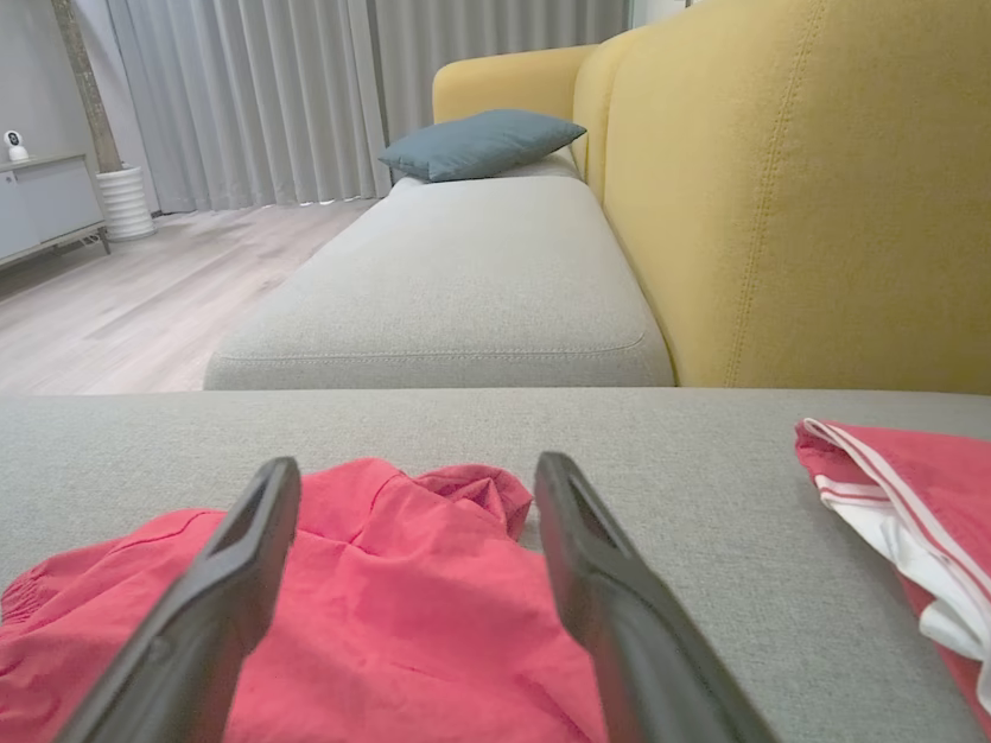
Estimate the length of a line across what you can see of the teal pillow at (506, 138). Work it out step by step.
Real size: about 53.1 cm
Endpoints: (392, 168), (570, 122)
Apparent size = sqrt((570 - 392)^2 + (168 - 122)^2) = 184 px
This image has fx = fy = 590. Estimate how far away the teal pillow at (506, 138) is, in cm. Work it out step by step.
Distance = focal length * real size / apparent size = 590 * 53.1 / 184 = 170.3 cm
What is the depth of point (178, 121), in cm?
373.8
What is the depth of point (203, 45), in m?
3.485
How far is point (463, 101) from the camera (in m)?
2.607
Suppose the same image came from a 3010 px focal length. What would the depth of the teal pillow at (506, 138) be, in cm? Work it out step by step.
Distance = focal length * real size / apparent size = 3010 * 53.1 / 184 = 868.6 cm
